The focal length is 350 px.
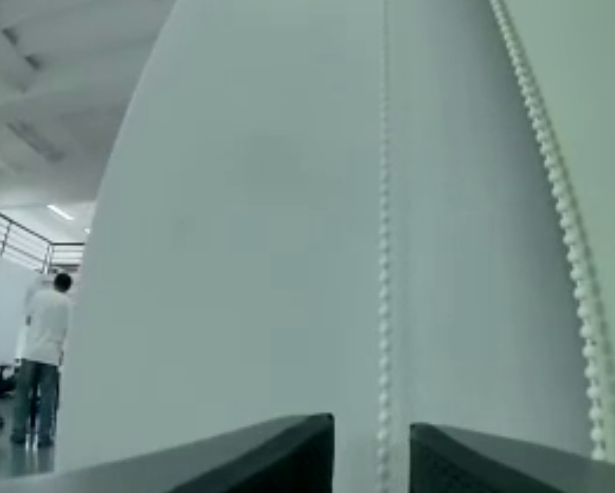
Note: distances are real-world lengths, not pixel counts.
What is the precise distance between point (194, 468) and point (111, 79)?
224.3cm

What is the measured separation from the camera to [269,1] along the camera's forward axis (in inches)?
8.26

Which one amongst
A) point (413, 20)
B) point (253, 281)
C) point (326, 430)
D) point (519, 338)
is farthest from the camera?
point (413, 20)

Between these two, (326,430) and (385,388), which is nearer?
(326,430)

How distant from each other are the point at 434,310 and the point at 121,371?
5.42 inches

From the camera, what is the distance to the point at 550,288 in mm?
121

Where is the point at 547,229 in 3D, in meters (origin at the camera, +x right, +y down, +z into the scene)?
(0.100, -0.007, 0.127)

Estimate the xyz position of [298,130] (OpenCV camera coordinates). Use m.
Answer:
(-0.005, -0.055, 0.166)

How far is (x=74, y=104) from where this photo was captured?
6.372 ft

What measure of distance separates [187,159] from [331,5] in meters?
0.133

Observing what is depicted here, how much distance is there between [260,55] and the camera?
190mm

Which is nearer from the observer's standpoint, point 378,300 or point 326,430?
point 326,430

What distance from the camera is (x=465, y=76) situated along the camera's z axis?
162 mm

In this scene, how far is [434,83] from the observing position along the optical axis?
0.541 feet

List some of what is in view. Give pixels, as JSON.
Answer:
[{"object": "chain", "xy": [385, 239]}]

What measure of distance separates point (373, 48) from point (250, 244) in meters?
0.127

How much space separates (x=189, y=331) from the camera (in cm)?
14.9

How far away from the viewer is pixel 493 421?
0.380 ft
